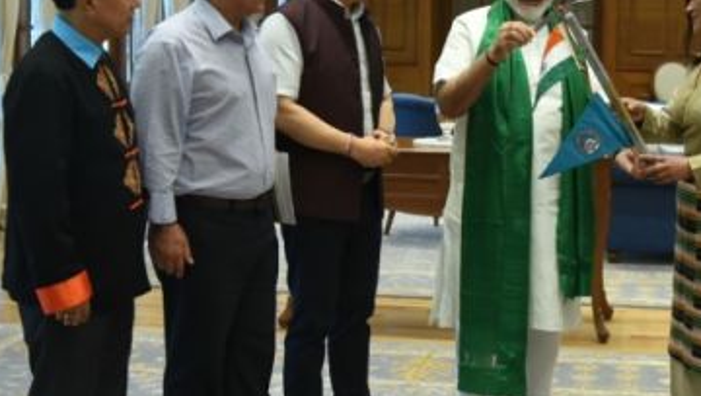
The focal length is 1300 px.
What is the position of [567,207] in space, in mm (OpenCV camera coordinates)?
(621, 28, 3682)

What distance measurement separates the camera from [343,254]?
12.1 feet

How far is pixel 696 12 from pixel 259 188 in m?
1.30

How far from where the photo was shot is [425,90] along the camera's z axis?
11.7 metres

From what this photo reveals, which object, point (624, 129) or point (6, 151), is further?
point (624, 129)

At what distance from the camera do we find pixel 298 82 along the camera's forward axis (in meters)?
3.53

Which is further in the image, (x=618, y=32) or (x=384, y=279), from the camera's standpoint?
(x=618, y=32)

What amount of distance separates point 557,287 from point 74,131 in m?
1.49

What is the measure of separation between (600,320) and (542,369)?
1586 millimetres

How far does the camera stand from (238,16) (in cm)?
325

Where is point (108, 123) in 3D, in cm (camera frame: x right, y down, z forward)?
(-53, -16, 291)

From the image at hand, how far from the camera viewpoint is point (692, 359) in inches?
141

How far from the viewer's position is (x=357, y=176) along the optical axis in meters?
3.58

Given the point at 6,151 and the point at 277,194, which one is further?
the point at 277,194

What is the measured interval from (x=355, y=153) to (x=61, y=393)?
100cm

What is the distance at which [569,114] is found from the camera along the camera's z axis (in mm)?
3634

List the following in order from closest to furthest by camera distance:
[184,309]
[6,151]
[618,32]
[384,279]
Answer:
1. [6,151]
2. [184,309]
3. [384,279]
4. [618,32]

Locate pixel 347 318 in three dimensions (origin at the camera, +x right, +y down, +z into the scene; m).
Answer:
(-0.01, 0.35, 3.78)

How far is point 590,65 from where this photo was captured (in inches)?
137

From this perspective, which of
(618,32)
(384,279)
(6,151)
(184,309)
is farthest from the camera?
(618,32)

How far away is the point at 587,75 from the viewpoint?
3588mm

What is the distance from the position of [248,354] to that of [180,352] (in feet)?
0.60

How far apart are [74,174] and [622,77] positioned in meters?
9.11
